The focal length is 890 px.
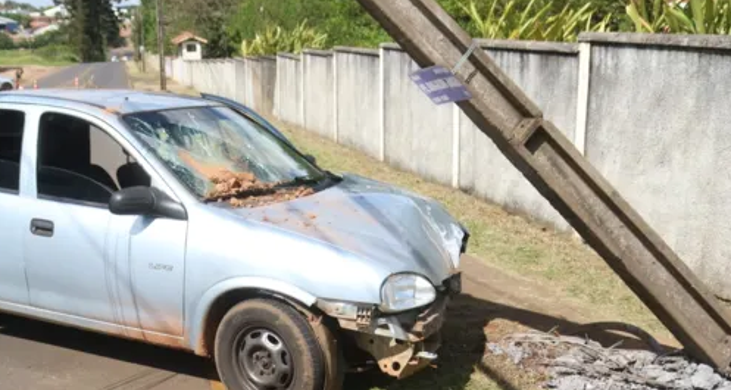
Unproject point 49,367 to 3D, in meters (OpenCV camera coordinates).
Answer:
(-2.11, 1.15, 5.80)

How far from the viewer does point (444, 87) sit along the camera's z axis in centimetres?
460

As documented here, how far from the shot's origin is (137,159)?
540 cm

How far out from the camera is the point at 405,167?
48.2ft

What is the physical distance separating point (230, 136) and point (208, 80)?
135 feet

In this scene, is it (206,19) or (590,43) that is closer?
(590,43)

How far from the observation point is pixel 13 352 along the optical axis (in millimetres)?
6079

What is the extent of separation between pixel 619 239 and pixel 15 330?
172 inches

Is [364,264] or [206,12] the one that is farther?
[206,12]

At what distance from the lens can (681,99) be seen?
302 inches

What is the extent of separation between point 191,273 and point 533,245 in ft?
16.7

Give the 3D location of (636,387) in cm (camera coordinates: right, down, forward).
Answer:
(154, 110, 514)

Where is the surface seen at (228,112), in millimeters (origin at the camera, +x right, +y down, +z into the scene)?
(-995, -598, 6446)

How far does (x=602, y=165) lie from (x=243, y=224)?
5031mm

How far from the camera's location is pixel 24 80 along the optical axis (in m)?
56.3

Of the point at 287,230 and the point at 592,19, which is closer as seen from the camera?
the point at 287,230

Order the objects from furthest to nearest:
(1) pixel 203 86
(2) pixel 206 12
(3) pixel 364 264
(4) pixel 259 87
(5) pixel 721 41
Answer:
(2) pixel 206 12, (1) pixel 203 86, (4) pixel 259 87, (5) pixel 721 41, (3) pixel 364 264

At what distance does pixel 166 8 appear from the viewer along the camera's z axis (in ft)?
213

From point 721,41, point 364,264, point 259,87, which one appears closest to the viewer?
point 364,264

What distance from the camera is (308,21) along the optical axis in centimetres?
3076

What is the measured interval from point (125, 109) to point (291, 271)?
6.10 feet

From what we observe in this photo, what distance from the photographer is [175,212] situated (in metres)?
5.10

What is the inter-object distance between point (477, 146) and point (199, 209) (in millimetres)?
7103
